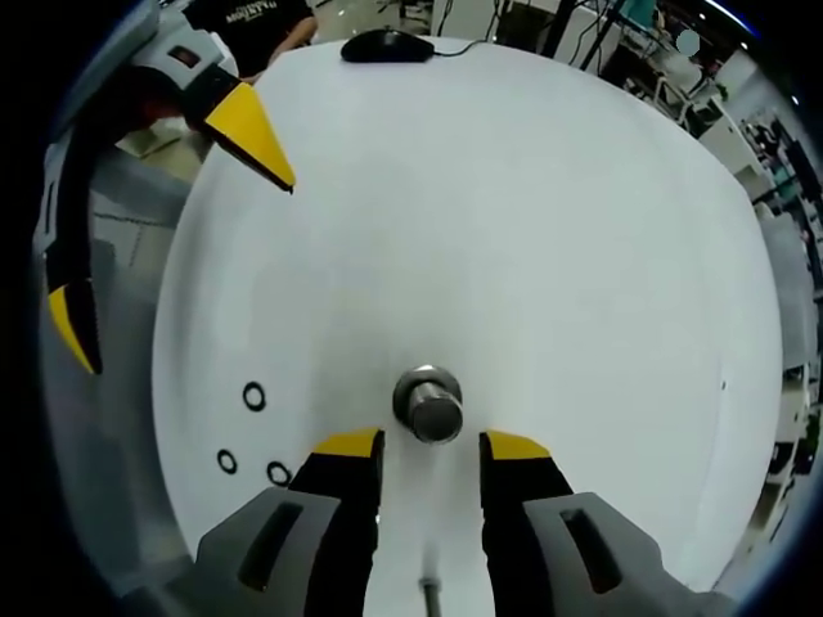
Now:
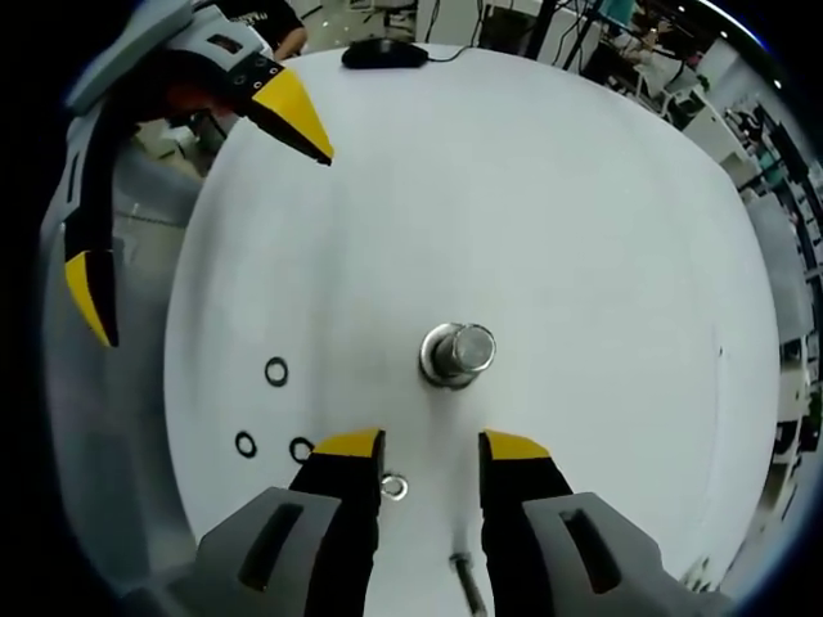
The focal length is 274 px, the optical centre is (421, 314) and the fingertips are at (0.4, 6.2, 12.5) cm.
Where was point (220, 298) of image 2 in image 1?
[206, 306]
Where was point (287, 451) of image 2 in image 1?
[265, 472]
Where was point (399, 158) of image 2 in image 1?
[393, 163]
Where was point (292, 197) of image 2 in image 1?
[277, 207]
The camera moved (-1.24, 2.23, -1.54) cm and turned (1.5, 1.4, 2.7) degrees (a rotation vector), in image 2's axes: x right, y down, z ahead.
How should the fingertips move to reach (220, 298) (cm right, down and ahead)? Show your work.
Match in image 1: (206, 306)
Lens distortion: too large to triangulate
Estimated depth ≈ 16.3 cm
Right of the camera ≈ -14.9 cm
Down from the camera ≈ -1.2 cm
Offset = (right, down, depth) - fingertips = (-14.9, -1.2, 16.3) - (0.4, 6.2, 12.5) = (-15.3, -7.4, 3.8) cm
Between the fingers? no
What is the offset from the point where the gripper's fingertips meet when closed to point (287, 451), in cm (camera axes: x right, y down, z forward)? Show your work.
Match in image 1: (265, 472)
Lens distortion: too large to triangulate
Estimated depth ≈ 14.3 cm
Right of the camera ≈ -8.5 cm
Down from the camera ≈ 8.7 cm
Offset = (right, down, depth) - fingertips = (-8.5, 8.7, 14.3) - (0.4, 6.2, 12.5) = (-8.9, 2.5, 1.8) cm
Between the fingers? no
